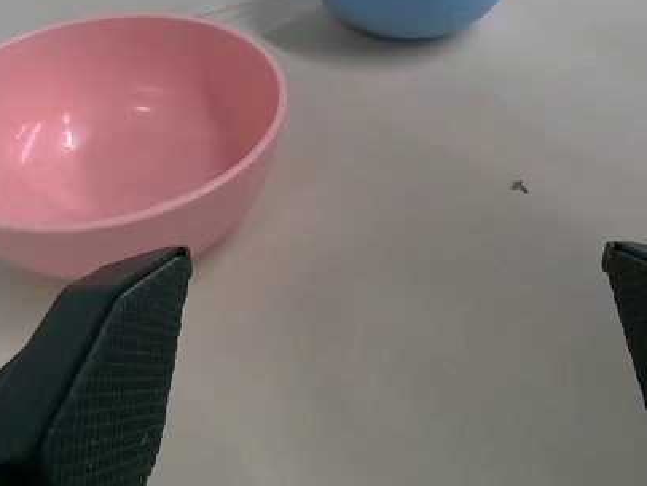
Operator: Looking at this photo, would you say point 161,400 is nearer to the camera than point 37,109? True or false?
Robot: True
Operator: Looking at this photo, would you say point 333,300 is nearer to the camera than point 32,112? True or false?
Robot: True
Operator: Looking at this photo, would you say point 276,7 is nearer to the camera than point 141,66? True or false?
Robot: False
